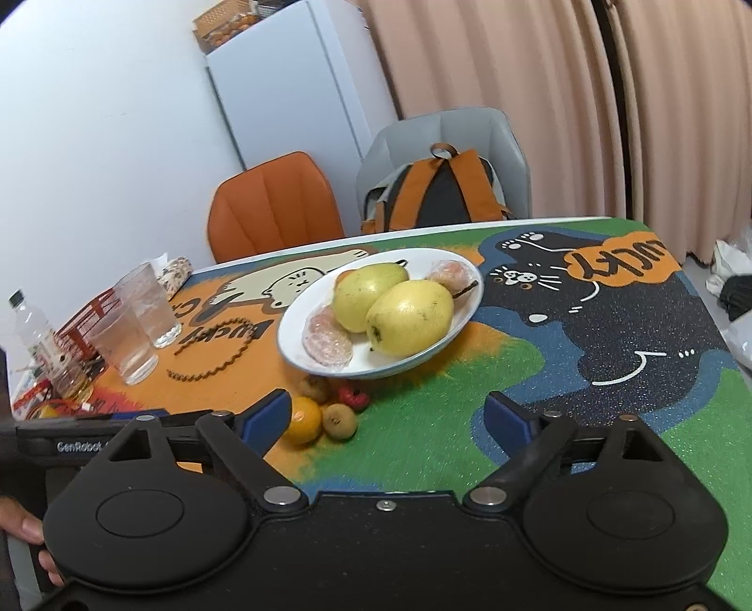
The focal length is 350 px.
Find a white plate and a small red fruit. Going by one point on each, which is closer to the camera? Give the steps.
White plate: pixel (288, 333), depth ≈ 34.0 cm
Small red fruit: pixel (353, 397), depth ≈ 26.8 cm
Compare the depths: 26.8 < 34.0
Closer: small red fruit
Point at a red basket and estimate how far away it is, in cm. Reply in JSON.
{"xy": [100, 302], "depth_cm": 66.0}
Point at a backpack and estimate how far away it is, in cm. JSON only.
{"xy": [442, 189], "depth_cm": 76.1}
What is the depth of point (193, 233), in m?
1.055
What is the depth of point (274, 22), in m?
0.851
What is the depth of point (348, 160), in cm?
112.1
